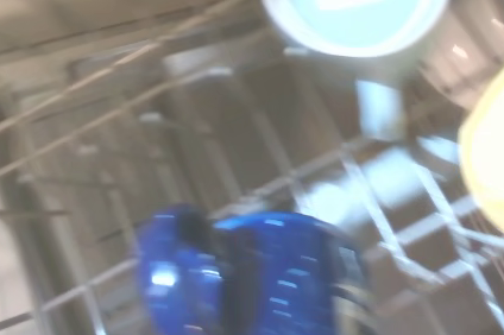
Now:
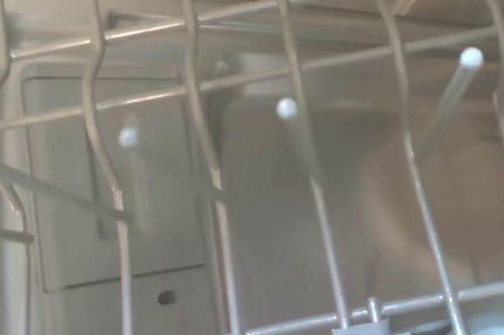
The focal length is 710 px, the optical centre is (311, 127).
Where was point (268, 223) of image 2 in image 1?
[220, 163]
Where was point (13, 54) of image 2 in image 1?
[20, 117]
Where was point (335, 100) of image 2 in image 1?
[245, 63]
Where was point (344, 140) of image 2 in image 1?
[261, 89]
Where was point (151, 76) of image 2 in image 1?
[109, 94]
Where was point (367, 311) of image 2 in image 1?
[252, 193]
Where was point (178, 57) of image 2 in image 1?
[122, 75]
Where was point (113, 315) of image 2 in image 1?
[135, 247]
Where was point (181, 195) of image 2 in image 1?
[154, 163]
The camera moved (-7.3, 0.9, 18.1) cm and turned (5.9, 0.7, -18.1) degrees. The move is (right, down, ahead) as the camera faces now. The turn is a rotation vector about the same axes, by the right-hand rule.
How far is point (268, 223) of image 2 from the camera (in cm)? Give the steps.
Same point in image 1: (220, 163)
Lens distortion: small
Corrected for the turn = (220, 163) rotated by (-5.9, -0.7, 18.1) degrees = (192, 204)
Disparity in x = 192 − 268 = -76 px
Pixels from centre = 192 − 311 = -119 px
Depth = (focal length × move right − pixels from centre × move ahead) / disparity = (710 × (-7.3) − (-119) × 18.1) / (-76) = (-5183 − (-2153.9)) / (-76) = -3029.1 / (-76) = 39.9 cm
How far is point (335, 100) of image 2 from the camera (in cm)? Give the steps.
Same point in image 1: (245, 63)
Lens distortion: small
Corrected for the turn = (245, 63) rotated by (-5.9, -0.7, 18.1) degrees = (248, 116)
Disparity in x = 248 − 335 = -87 px
Pixels from centre = 248 − 311 = -63 px
Depth = (focal length × move right − pixels from centre × move ahead) / disparity = (710 × (-7.3) − (-63) × 18.1) / (-87) = (-5183 − (-1140.3)) / (-87) = -4042.7 / (-87) = 46.5 cm
